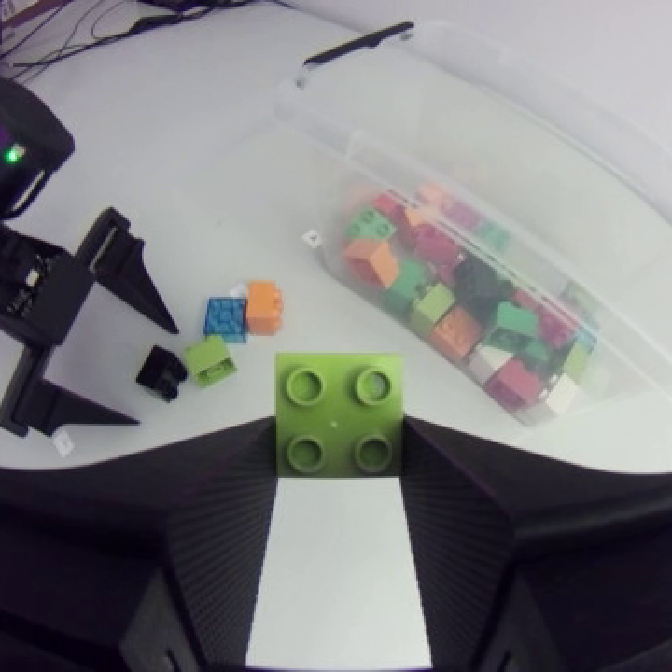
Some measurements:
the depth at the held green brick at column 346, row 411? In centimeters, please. 9.5 centimeters
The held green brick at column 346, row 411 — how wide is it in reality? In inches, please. 1.2 inches
